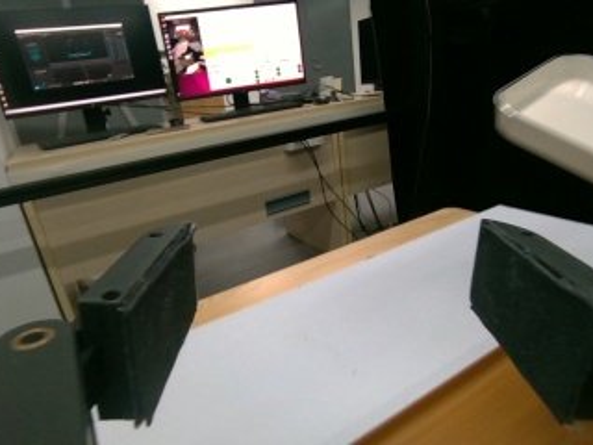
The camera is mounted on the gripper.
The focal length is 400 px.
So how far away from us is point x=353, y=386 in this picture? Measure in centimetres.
33.5 cm.

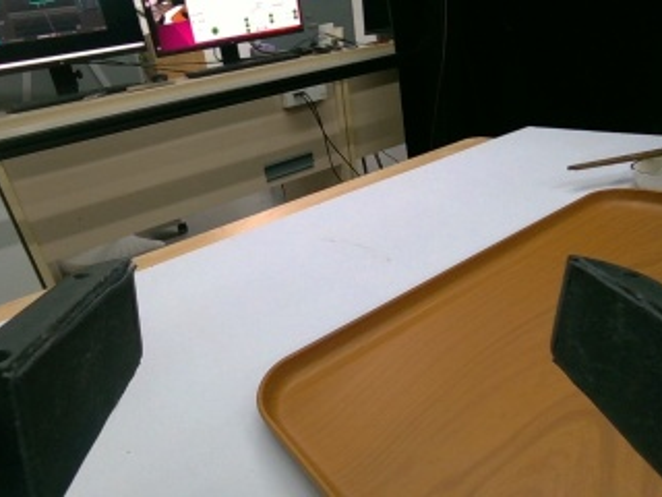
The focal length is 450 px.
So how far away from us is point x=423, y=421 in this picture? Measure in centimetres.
21.7 cm.

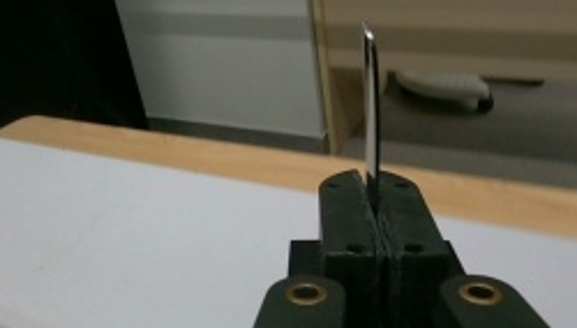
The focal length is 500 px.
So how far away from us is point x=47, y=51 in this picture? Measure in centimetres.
151.8 cm.

